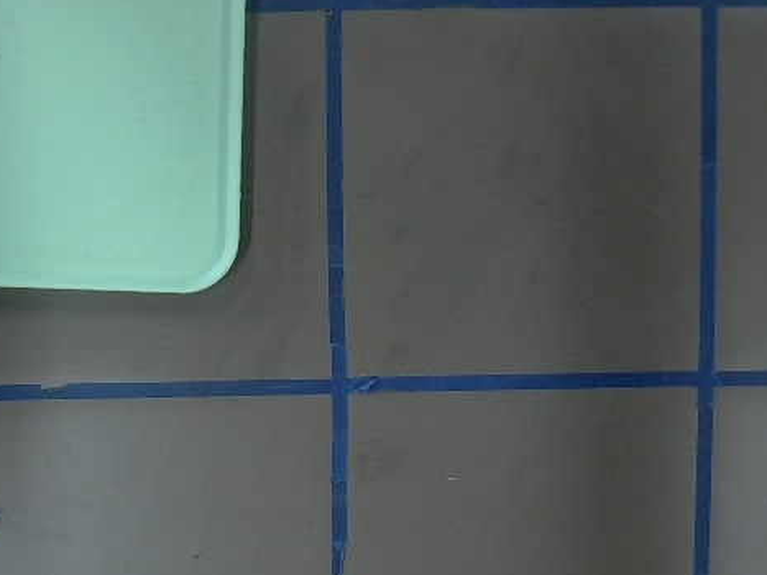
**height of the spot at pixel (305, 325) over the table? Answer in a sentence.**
Relative to the table, the height of the spot at pixel (305, 325) is 0.0 centimetres.

